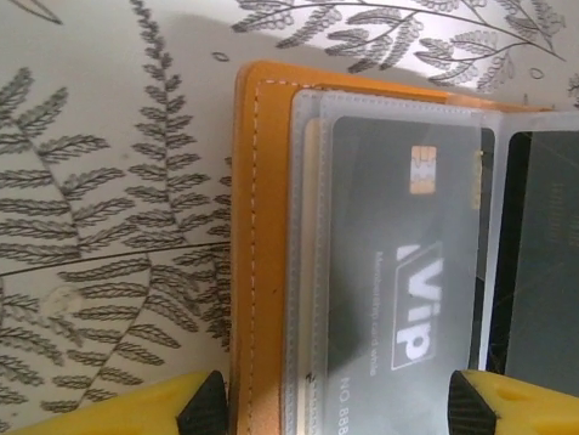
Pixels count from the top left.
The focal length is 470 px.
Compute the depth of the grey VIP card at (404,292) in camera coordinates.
approximately 10.5 centimetres
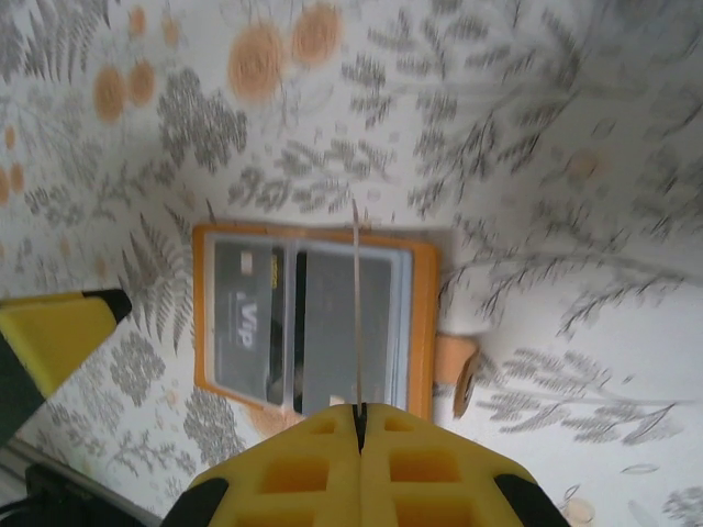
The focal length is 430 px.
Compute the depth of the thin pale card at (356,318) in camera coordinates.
approximately 18.5 centimetres
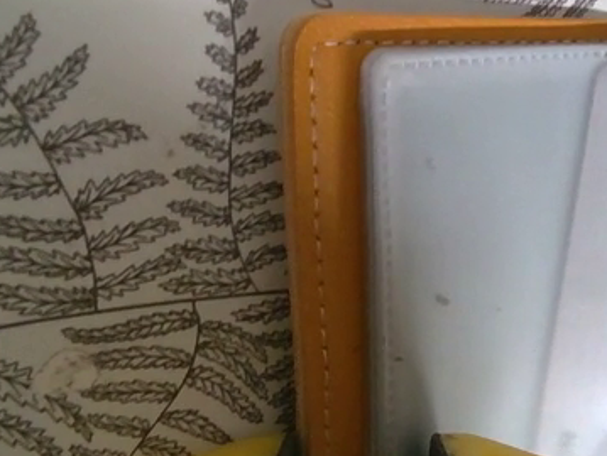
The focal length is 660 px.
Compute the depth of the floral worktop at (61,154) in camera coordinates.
approximately 7.9 centimetres
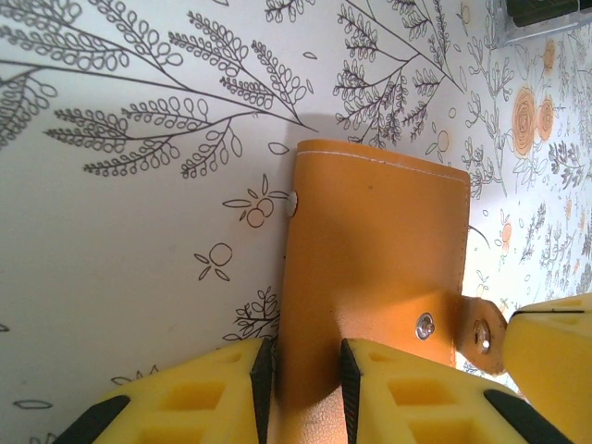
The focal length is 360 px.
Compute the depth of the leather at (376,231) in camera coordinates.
approximately 9.7 centimetres
